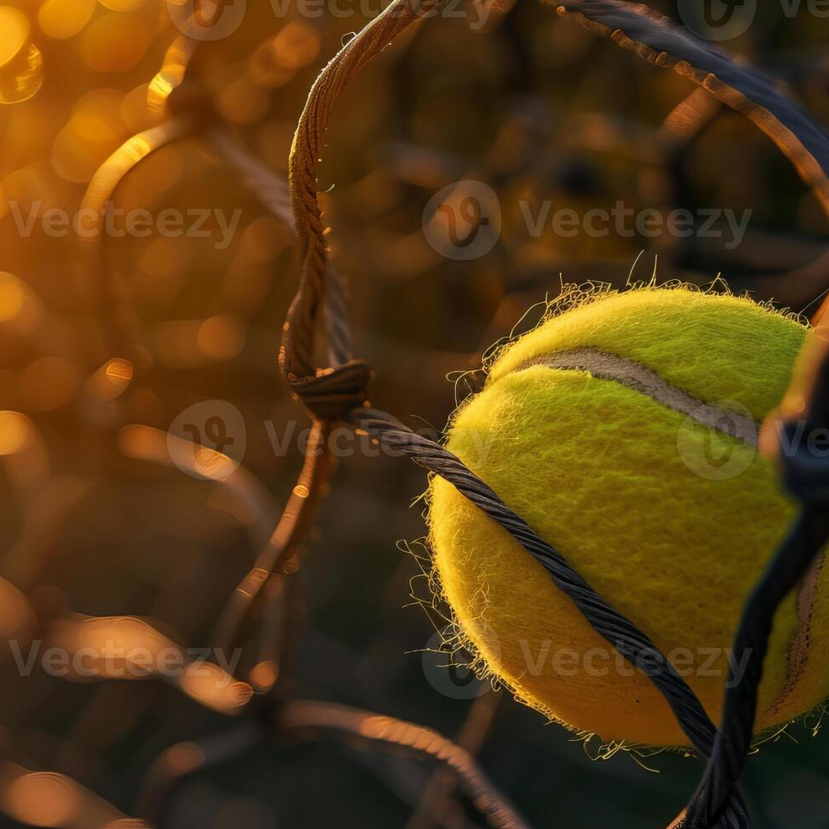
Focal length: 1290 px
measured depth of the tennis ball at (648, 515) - 17.6 cm.
